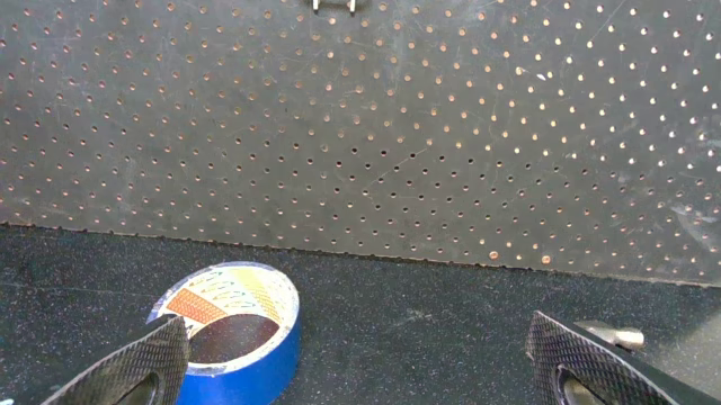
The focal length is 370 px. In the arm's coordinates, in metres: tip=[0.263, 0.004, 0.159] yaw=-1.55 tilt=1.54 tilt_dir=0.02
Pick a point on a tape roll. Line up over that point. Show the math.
Tape roll: pixel (239, 288)
Where the gripper would land: below the image
Error right in the image ≈ -0.081 m
Error up in the image ≈ 0.131 m
Image right, in the arm's axes = (cos(yaw), sin(yaw)) = (cos(-1.55), sin(-1.55)) = (0.021, -1.000)
Image up, in the arm's axes = (-sin(yaw), cos(yaw)) = (1.000, 0.021)
Move = error right · image right + error up · image up = -0.081 · (0.021, -1.000) + 0.131 · (1.000, 0.021) = (0.129, 0.084) m
New position = tip + move = (0.263, 0.004) + (0.129, 0.084) = (0.392, 0.088) m
Length of the move = √(0.129² + 0.084²) = 0.154 m
Lined up before the move (within 0.02 m)? 0.154 ≥ 0.02, so no
